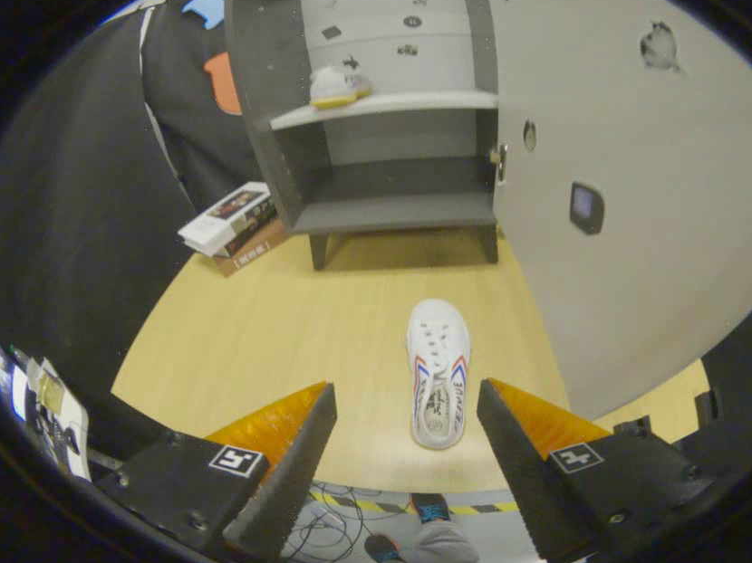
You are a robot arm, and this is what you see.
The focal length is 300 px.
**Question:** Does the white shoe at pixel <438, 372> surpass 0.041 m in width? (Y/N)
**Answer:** Y

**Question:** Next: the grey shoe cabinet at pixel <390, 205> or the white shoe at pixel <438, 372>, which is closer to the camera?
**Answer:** the white shoe

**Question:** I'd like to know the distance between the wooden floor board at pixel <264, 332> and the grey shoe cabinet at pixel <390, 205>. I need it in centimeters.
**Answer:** 33.5 cm

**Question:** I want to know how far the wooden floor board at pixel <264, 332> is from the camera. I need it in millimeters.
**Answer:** 474 mm

